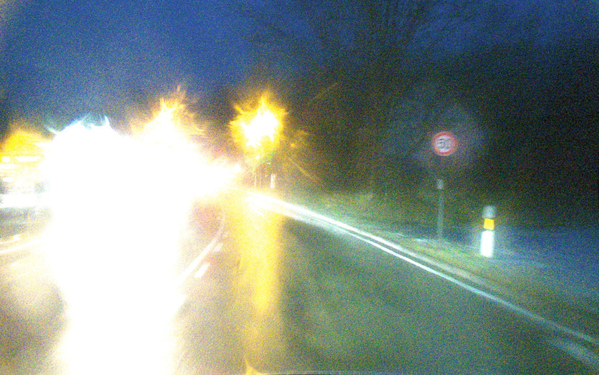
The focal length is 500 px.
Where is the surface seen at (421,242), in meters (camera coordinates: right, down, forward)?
(2.71, 1.28, 11.62)

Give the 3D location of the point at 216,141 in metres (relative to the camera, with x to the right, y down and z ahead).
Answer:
(-12.26, -5.68, 70.44)

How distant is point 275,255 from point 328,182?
666 inches

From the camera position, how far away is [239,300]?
22.1 ft

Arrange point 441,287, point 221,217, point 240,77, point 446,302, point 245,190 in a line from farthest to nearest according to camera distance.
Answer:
1. point 245,190
2. point 240,77
3. point 221,217
4. point 441,287
5. point 446,302

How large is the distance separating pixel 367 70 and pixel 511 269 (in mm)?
14515

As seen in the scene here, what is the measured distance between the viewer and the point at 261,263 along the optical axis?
970 centimetres

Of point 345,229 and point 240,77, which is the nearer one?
point 345,229

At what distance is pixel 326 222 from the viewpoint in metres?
18.6

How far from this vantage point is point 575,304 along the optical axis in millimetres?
5987

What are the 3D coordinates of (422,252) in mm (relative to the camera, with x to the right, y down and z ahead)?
(2531, 1376, 10753)

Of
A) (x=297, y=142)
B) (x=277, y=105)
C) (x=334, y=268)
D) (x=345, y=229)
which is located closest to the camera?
(x=334, y=268)

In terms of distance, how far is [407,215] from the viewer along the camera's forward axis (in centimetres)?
2633

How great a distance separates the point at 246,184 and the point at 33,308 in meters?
65.3

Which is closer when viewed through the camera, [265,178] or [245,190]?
[265,178]

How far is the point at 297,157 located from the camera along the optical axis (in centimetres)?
3538

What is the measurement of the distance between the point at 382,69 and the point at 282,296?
1731 centimetres

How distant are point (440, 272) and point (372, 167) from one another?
16737 mm

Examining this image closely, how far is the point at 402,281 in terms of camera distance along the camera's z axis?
26.2ft

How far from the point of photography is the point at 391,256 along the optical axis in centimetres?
1050

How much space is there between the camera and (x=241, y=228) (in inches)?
654

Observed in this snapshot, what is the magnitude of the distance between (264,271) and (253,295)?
157 centimetres

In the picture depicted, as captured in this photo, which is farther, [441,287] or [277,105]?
[277,105]
